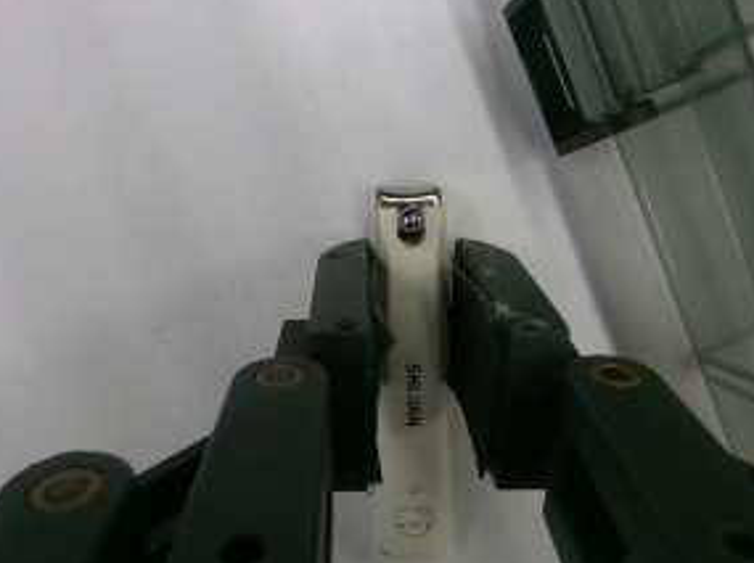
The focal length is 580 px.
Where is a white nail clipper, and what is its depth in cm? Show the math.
Position in the image: (414, 508)
Endpoints: (414, 188), (414, 561)
Apparent span = 561 - 188 = 373 px
Physical span: about 6.1 cm
Distance from the camera = focal length * physical span / apparent span = 580 * 6.1 / 373 = 9.5 cm
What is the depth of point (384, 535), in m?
0.094
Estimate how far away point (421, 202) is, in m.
0.088
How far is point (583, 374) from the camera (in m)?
0.072
